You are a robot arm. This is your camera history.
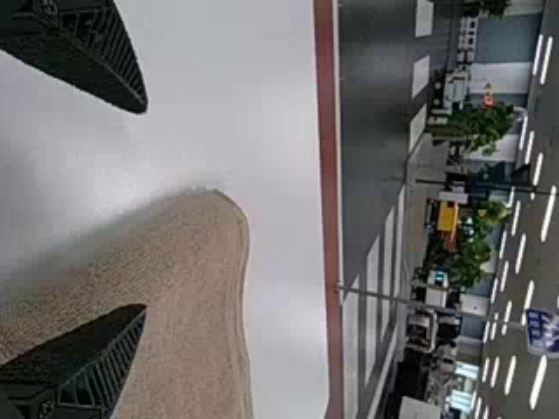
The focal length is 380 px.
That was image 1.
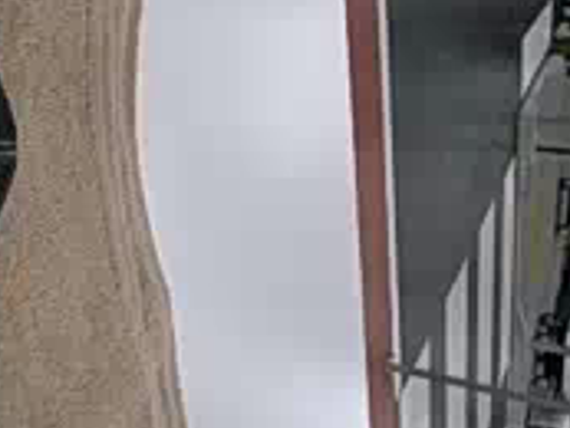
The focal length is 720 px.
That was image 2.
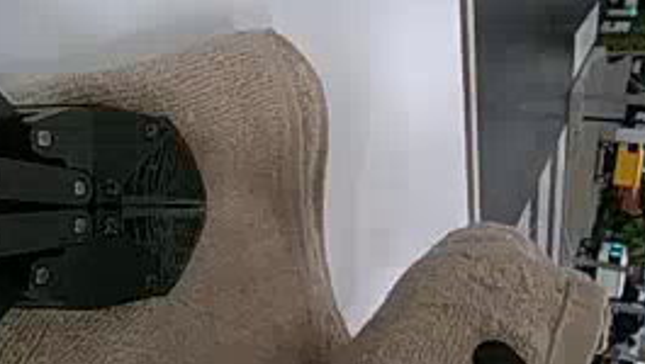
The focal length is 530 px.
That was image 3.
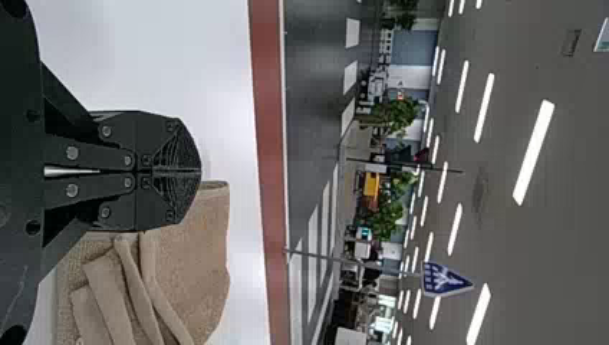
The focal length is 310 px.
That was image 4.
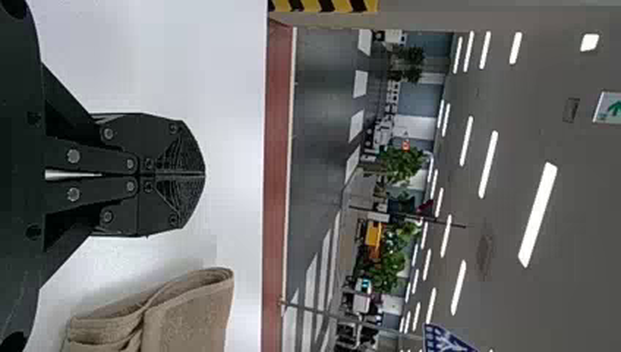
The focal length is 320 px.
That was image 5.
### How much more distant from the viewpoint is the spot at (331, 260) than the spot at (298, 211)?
Approximately 2536 millimetres

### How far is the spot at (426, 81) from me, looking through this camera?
Approximately 12870 millimetres

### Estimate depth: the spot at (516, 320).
Approximately 3813 millimetres

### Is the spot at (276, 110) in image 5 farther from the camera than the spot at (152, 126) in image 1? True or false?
True

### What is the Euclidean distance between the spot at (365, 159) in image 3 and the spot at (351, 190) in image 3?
Approximately 25 millimetres

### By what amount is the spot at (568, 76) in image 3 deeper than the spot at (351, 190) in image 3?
Approximately 5382 millimetres

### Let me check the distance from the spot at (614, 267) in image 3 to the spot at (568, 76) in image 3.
Approximately 2961 millimetres

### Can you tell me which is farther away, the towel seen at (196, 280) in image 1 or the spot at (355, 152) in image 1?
The spot at (355, 152) in image 1

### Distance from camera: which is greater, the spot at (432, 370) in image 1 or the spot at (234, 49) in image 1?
The spot at (432, 370) in image 1

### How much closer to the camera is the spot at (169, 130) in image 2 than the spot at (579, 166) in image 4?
2430 millimetres

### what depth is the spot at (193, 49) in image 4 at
Approximately 367 millimetres

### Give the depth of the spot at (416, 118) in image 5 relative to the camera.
Approximately 13190 millimetres

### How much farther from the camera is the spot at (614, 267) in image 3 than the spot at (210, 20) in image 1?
6589 millimetres

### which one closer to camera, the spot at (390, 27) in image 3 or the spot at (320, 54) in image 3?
The spot at (320, 54) in image 3

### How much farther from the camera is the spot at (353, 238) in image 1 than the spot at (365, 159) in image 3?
3607 millimetres

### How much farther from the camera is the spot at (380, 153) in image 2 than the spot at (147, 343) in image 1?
3041 millimetres

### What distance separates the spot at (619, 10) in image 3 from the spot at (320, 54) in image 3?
Approximately 9256 millimetres

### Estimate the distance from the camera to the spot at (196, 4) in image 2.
Approximately 318 millimetres

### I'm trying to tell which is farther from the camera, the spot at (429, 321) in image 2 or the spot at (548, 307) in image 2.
The spot at (548, 307) in image 2

